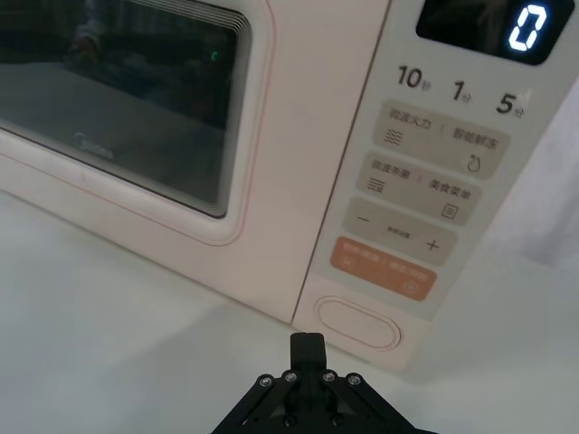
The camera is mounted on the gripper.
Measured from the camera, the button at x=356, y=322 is 229 millimeters away.
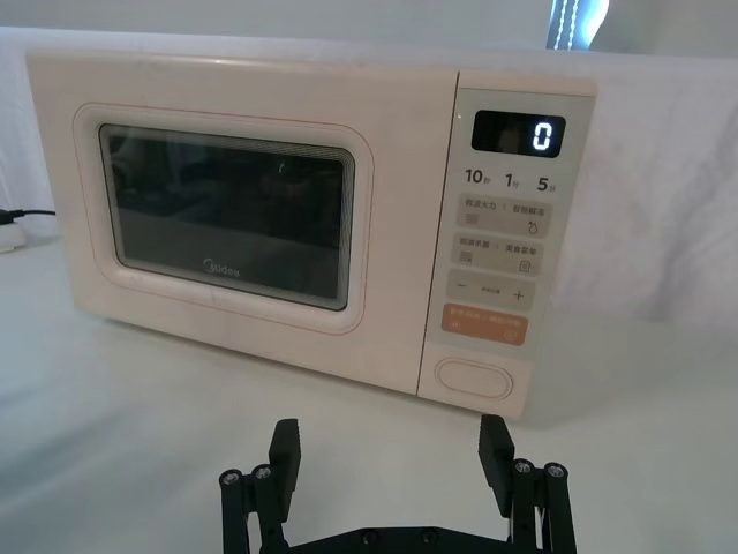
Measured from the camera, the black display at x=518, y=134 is 274 millimeters away.
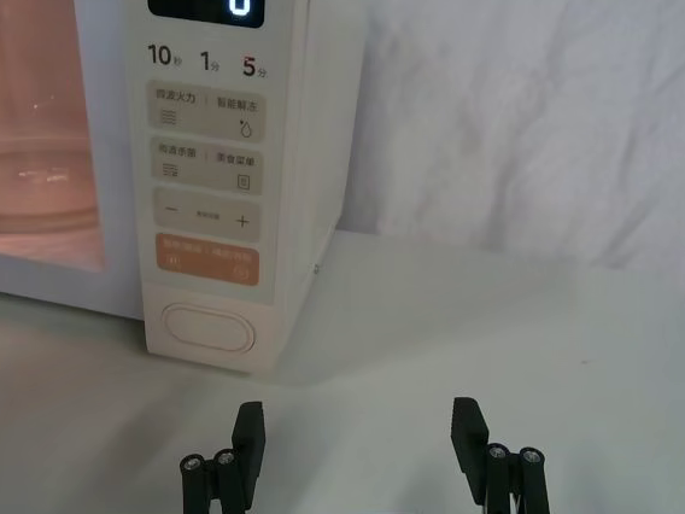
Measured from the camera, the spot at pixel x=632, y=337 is 407 millimeters away.
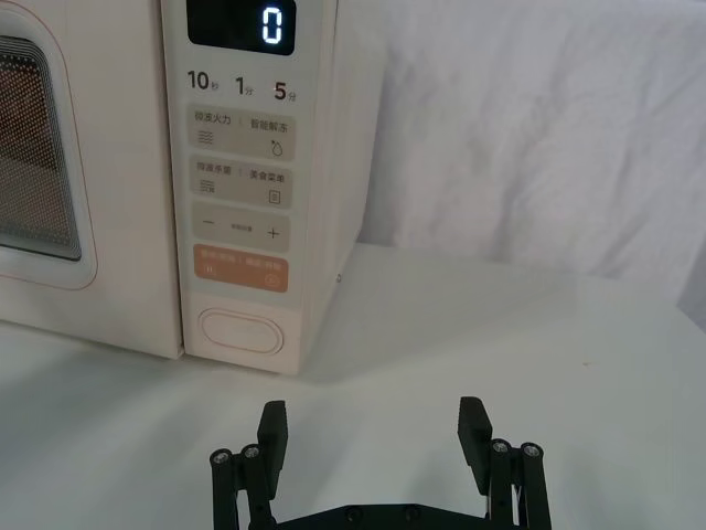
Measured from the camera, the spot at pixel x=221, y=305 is 272 millimeters away.
